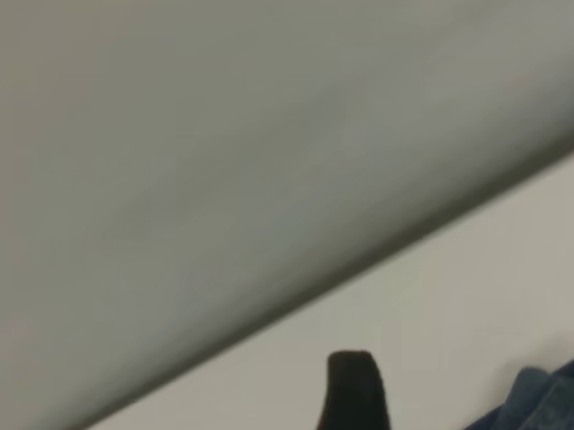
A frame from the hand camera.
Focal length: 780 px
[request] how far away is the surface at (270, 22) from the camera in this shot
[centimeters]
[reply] Roughly 44.7 centimeters from the viewpoint.
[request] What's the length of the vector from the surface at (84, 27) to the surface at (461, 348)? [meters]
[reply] ~0.333 meters
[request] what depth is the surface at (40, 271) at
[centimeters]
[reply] 54.0 centimeters.
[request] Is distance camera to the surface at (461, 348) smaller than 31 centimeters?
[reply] No
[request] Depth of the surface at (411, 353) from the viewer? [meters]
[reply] Looks like 0.570 meters.
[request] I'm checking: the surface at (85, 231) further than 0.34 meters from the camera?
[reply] Yes
